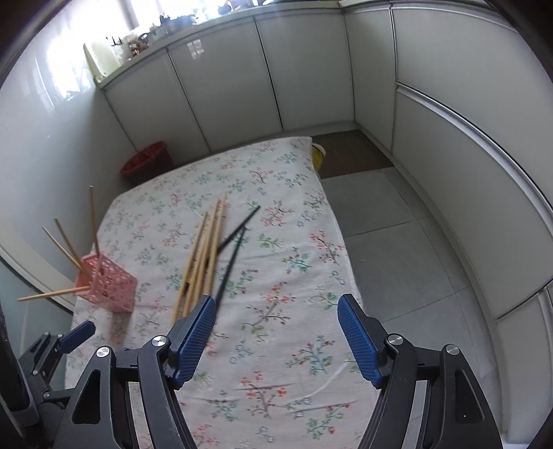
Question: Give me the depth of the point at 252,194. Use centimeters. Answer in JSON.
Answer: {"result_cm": 39.0}

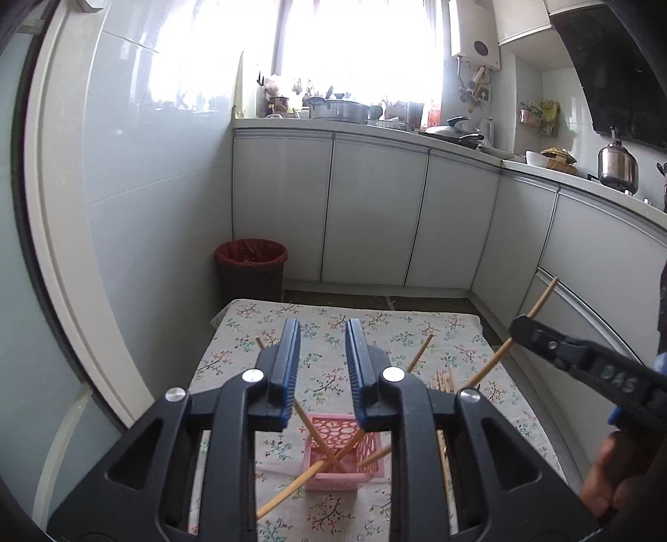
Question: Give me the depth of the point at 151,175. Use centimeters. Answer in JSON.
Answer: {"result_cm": 43.4}

